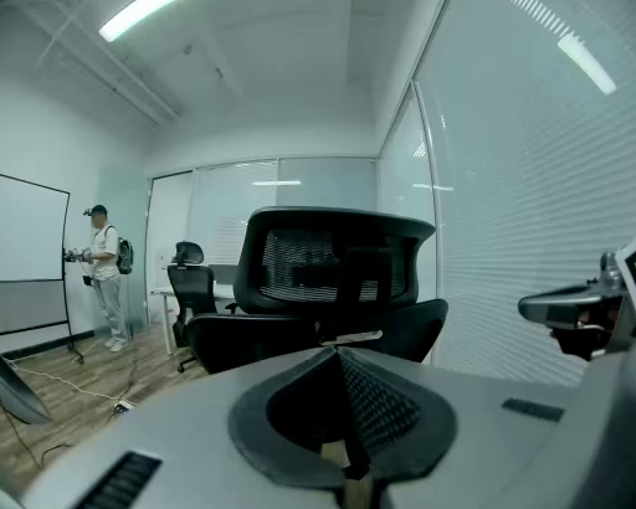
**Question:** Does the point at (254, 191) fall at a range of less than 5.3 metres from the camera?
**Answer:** Yep

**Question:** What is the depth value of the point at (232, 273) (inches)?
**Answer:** ~91.3 inches

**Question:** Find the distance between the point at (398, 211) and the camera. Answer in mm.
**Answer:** ~1618 millimetres

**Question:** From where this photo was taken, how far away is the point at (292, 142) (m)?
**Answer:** ~2.339 metres

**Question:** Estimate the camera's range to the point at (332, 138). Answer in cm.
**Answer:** ~230.2 centimetres

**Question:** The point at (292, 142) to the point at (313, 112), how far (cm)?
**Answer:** ~58.7 centimetres

